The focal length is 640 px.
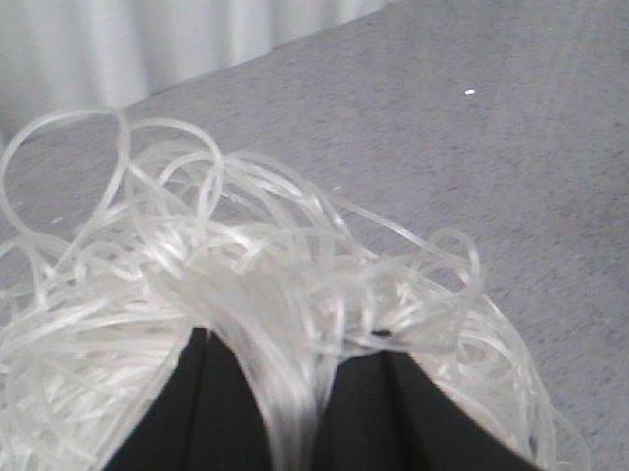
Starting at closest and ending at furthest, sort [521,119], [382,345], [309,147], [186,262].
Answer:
[382,345] < [186,262] < [309,147] < [521,119]

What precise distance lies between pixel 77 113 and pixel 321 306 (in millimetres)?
489

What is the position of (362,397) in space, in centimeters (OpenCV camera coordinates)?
(0.7, 2.4, 9.7)

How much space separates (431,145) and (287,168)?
5.12 inches

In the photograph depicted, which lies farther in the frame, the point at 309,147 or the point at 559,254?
the point at 309,147

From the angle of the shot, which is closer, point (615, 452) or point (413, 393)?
point (413, 393)

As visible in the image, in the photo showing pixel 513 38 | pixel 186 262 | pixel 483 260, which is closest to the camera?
pixel 186 262

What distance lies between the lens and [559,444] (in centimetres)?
36.4

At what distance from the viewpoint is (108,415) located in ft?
0.72

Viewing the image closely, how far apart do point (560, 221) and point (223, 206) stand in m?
0.25

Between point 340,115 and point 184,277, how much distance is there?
1.442 ft

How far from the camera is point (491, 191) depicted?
0.51 meters

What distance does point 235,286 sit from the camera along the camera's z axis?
0.13 meters

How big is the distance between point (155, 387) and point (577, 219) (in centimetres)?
40.7

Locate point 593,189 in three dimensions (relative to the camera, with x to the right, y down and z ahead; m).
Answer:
(0.219, -0.037, 0.513)

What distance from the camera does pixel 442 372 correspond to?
0.20 meters

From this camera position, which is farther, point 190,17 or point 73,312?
point 190,17

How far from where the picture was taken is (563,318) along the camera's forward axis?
42.4cm

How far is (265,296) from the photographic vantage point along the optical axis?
4.95 inches

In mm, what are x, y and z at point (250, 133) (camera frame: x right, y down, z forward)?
(-55, -88, 549)

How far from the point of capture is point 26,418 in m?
0.24

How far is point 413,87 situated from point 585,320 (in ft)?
0.92

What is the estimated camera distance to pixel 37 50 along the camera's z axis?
1.647ft
